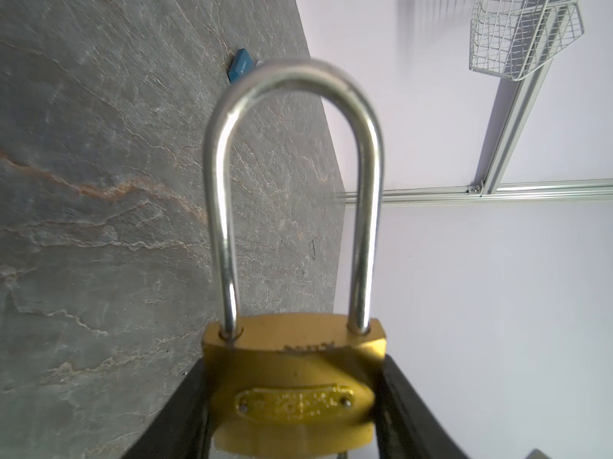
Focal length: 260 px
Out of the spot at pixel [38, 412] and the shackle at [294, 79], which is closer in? Closer: the shackle at [294, 79]
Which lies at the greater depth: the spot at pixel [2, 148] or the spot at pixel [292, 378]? The spot at pixel [2, 148] is deeper.
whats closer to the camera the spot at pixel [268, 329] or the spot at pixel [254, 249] The spot at pixel [268, 329], I think.
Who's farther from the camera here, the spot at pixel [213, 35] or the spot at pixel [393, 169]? Looks like the spot at pixel [393, 169].
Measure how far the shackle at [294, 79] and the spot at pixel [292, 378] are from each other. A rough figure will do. About 7 centimeters.
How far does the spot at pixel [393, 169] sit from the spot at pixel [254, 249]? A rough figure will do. Around 58 centimeters, point to point.
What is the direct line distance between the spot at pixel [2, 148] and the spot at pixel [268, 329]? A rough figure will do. 14 centimeters or so.
